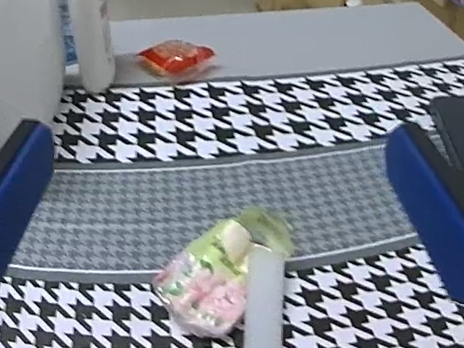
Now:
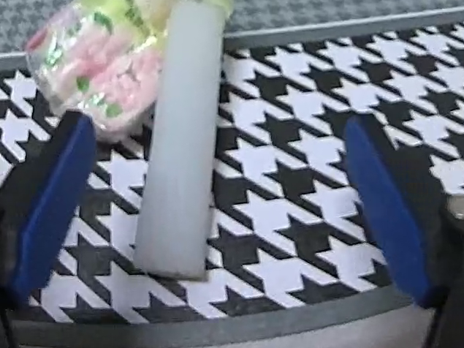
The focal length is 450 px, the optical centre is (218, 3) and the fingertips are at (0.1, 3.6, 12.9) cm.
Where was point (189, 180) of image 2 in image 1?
out of view
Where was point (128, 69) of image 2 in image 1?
[225, 295]
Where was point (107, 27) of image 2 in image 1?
[209, 269]
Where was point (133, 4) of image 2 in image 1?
[225, 253]
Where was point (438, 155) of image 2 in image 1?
[419, 333]
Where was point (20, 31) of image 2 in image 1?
[127, 253]
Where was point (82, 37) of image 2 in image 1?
[194, 277]
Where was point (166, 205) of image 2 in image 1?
out of view
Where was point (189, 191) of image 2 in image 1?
out of view
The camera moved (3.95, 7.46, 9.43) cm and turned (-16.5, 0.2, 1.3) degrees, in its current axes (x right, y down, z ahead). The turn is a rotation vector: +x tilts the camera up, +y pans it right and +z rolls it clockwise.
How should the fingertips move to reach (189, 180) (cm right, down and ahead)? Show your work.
Same point in image 1: out of view, so can't triangulate
Estimated depth ≈ 13.5 cm
Right of the camera ≈ -0.9 cm
Down from the camera ≈ 5.6 cm
Offset = (right, down, depth) - fingertips = (-0.9, 5.6, 13.5) - (0.1, 3.6, 12.9) = (-1.0, 2.0, 0.6) cm
If I closed now, would that point be between the fingertips? no
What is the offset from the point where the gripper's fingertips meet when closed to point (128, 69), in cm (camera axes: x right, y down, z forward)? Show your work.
Same point in image 1: (225, 295)
Lens distortion: significant, but it mostly cancels in the depth
Corrected for the turn = (225, 295) rotated by (16.5, -0.2, -1.3) degrees = (227, 136)
Parallax in x = 227 - 128 = 99 px
Pixels from centre = 227 - 218 = 9 px
Depth = (focal length × move right - pixels from centre × move ahead) / parallax = (450 × 3.95 - 9 × 9.43) / 99 = (1777.5 - 84.87) / 99 = 1692.63 / 99 = 17.1 cm
Right of the camera = (x - centre x) × depth / focal length = (128 - 218) × 17.1 / 450 = -3.4 cm
Down from the camera = (y - centre y) × depth / focal length = (69 - 3) × 17.1 / 450 = 2.5 cm
Offset = (right, down, depth) - fingertips = (-3.4, 2.5, 17.1) - (0.1, 3.6, 12.9) = (-3.5, -1.1, 4.2) cm
If I closed now, would that point be between the fingertips? no
